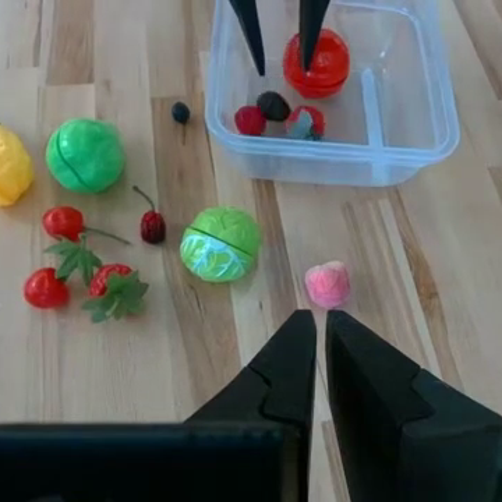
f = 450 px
Would someone be mistaken to describe the plain green ball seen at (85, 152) as smaller than the round red fruit seen at (46, 292)? Yes.
Suppose the right arm holds the round red fruit seen at (46, 292) and the left arm holds the plain green ball, each across its width. Which arm has its fingers farther apart, right arm or left arm? Left arm.
If someone looks at this photo as it is, which side, left or right, should they search for the plain green ball? Left.
